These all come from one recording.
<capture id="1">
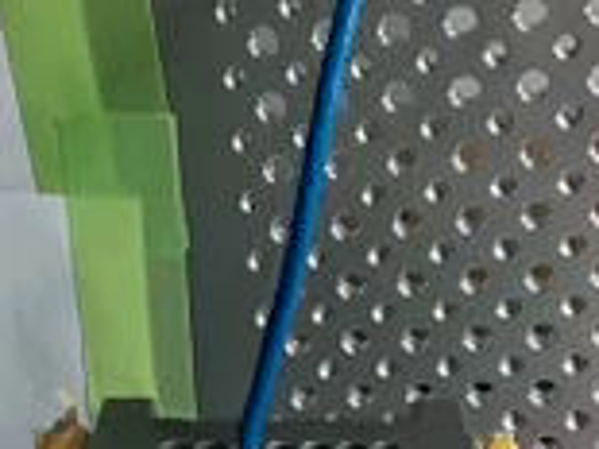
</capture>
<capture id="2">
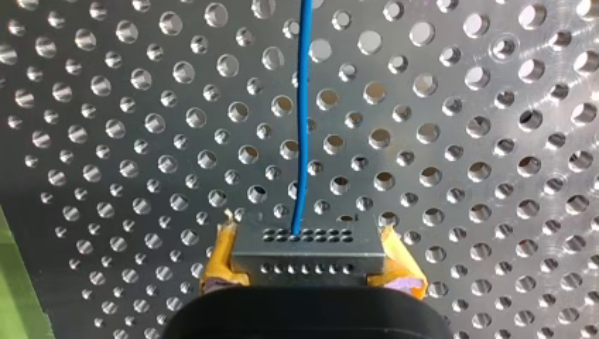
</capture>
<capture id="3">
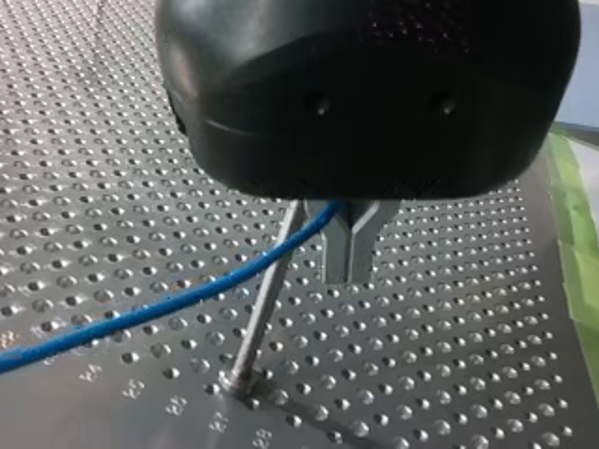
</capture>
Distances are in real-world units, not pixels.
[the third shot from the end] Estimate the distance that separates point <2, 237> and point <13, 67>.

The distance separating point <2, 237> and point <13, 67> is roughly 2.4 inches.

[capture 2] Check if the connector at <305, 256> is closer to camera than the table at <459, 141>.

yes

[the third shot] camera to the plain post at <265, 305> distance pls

The camera's distance to the plain post at <265, 305> comes out to 9.3 inches.

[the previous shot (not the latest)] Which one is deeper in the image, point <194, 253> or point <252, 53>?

For point <252, 53> versus point <194, 253>, the deeper object is point <194, 253>.

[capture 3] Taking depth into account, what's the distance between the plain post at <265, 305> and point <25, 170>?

Going straight from the plain post at <265, 305> to point <25, 170> covers 8.1 inches.

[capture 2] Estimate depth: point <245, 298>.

Point <245, 298> is at a depth of 3.2 inches.

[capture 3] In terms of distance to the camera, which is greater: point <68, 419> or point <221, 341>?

Between point <221, 341> and point <68, 419>, the one that lies farther from the camera is point <221, 341>.

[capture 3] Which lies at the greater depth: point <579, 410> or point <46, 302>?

Of point <579, 410> and point <46, 302>, the one farther from the camera is point <579, 410>.

